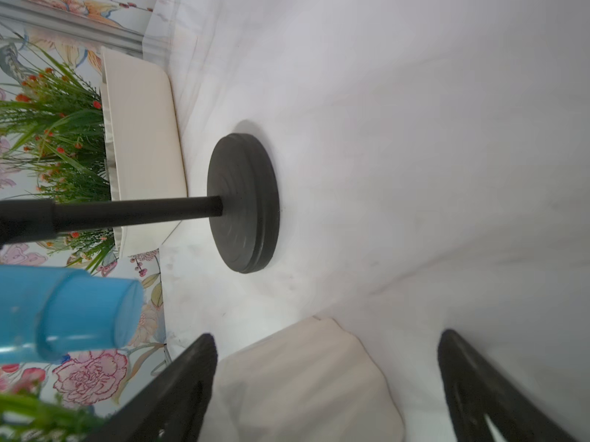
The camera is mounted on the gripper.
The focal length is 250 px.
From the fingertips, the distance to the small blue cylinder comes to 3.9 inches.
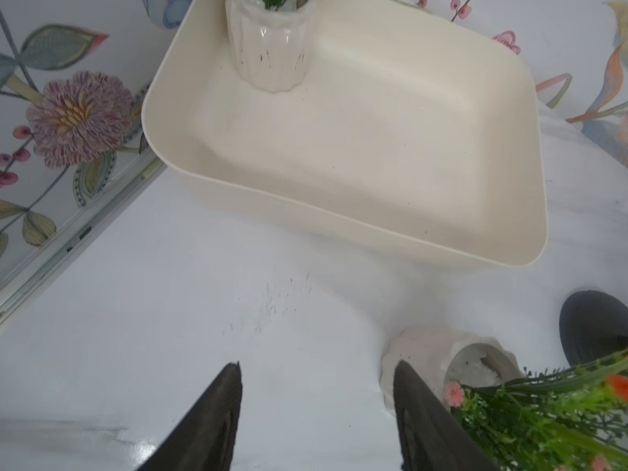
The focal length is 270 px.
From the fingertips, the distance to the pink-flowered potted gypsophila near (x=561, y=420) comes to 5.6 inches.
